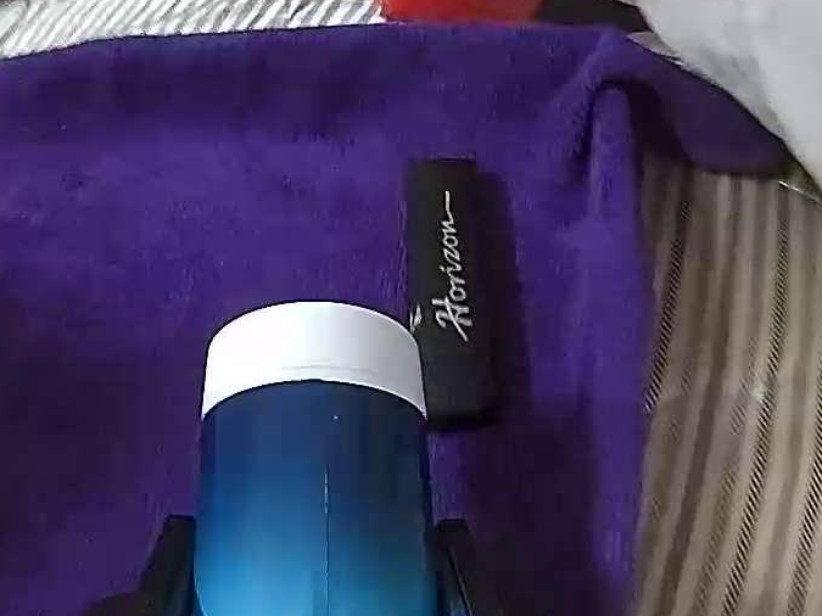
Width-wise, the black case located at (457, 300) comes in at 2.1 cm.
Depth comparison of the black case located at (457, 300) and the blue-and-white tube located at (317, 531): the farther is the black case.
